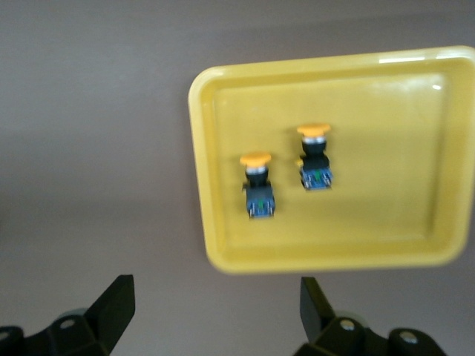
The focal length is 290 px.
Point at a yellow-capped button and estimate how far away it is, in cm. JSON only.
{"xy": [256, 159], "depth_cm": 35.1}
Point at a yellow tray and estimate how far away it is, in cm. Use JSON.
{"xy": [396, 107], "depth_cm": 34.9}
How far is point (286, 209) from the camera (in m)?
0.39
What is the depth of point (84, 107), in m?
0.37
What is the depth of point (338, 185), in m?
0.38
